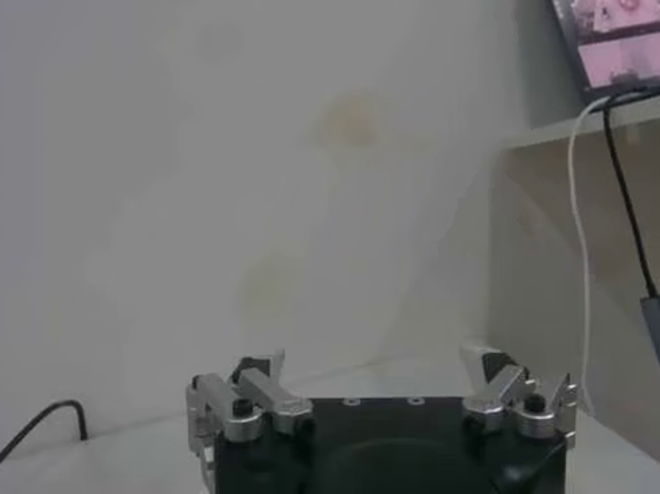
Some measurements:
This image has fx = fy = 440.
How far from the camera would you say point column 623, row 317 is?
A: 65.2 cm B: 33.2 cm C: 250.3 cm D: 127.7 cm
A: 65.2 cm
From point column 623, row 317, how far is point column 73, row 46?
A: 118.3 cm B: 83.2 cm C: 168.4 cm
B: 83.2 cm
Please verify whether the lens is less than 30 cm from point column 57, row 451.
A: No B: Yes
A: No
Measure how far point column 57, row 451 and point column 352, row 372 are from each other.
A: 37.1 cm B: 62.7 cm C: 105.9 cm
A: 37.1 cm
Work out how far point column 73, row 46 is from the camera's viewpoint.
A: 53.1 cm B: 27.1 cm
A: 53.1 cm
Estimate depth: point column 323, row 39.
A: 57.4 cm B: 31.2 cm C: 195.0 cm D: 105.8 cm
A: 57.4 cm
point column 268, row 124 further than 100 cm from cam
A: Yes B: No
B: No
Tell me how far into the scene point column 520, row 39 sits, measured from the camera.
A: 30.2 cm B: 62.1 cm C: 127.7 cm
B: 62.1 cm
